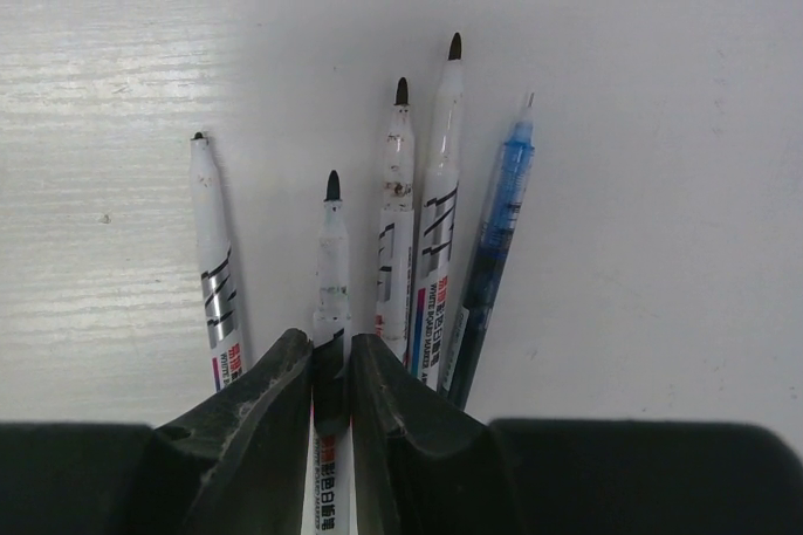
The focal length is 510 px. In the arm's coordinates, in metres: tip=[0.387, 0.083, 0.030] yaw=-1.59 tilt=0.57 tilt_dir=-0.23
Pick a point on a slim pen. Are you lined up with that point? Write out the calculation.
Slim pen: at (206, 187)
Where the gripper would land: (330, 340)
Offset right in the image ≈ -0.034 m
Offset up in the image ≈ 0.043 m
Image right, in the arm's axes = (cos(yaw), sin(yaw)) = (cos(-1.59), sin(-1.59)) = (-0.019, -1.000)
Image up, in the arm's axes = (-sin(yaw), cos(yaw)) = (1.000, -0.019)
Move = offset right × image right + offset up × image up = -0.034 × (-0.019, -1.000) + 0.043 × (1.000, -0.019) = (0.044, 0.033) m
Target = tip + move = (0.387, 0.083) + (0.044, 0.033) = (0.431, 0.116) m
Length of the move = √(0.044² + 0.033²) = 0.055 m
Lined up (within 0.02 m)? 0.055 ≥ 0.02, so no
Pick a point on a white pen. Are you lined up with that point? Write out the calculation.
White pen: at (447, 117)
Where the gripper would land: (330, 340)
Offset right in the image ≈ 0.035 m
Offset up in the image ≈ 0.063 m
Image right, in the arm's axes = (cos(yaw), sin(yaw)) = (cos(-1.59), sin(-1.59)) = (-0.019, -1.000)
Image up, in the arm's axes = (-sin(yaw), cos(yaw)) = (1.000, -0.019)
Move = offset right × image right + offset up × image up = 0.035 × (-0.019, -1.000) + 0.063 × (1.000, -0.019) = (0.062, -0.036) m
Target = tip + move = (0.387, 0.083) + (0.062, -0.036) = (0.449, 0.047) m
Length of the move = √(0.062² + (-0.036)²) = 0.072 m
Lined up (within 0.02 m)? 0.072 ≥ 0.02, so no
